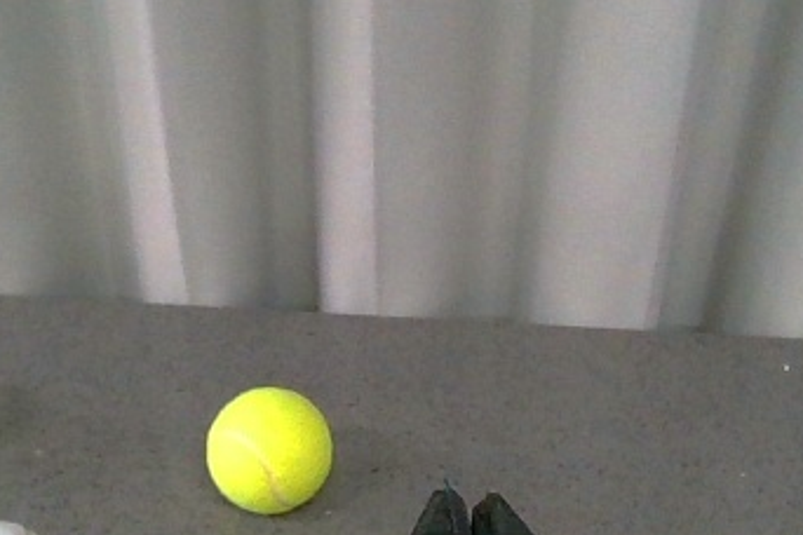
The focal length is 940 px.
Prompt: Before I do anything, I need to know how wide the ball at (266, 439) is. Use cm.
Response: It measures about 6.5 centimetres.

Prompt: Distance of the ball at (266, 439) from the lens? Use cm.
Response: Roughly 48.7 centimetres from the viewpoint.

